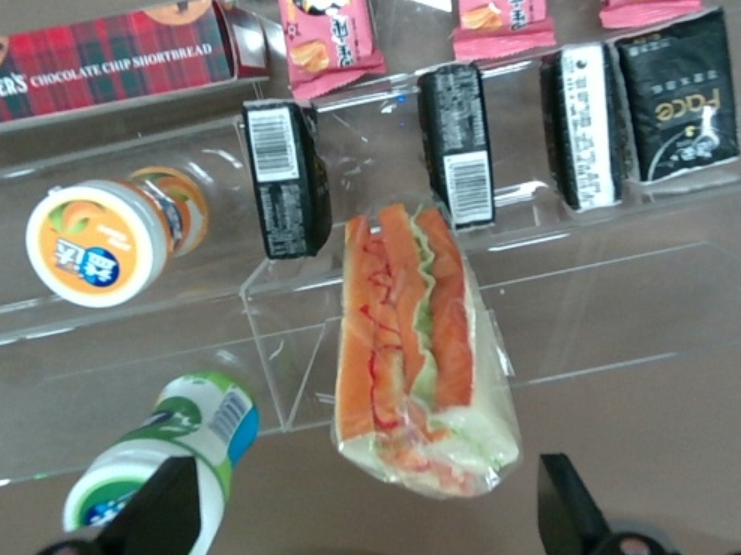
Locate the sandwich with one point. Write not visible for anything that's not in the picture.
(411, 351)
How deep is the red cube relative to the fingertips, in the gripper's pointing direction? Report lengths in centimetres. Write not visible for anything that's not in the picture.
not visible
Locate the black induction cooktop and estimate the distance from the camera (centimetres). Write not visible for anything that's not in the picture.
not visible
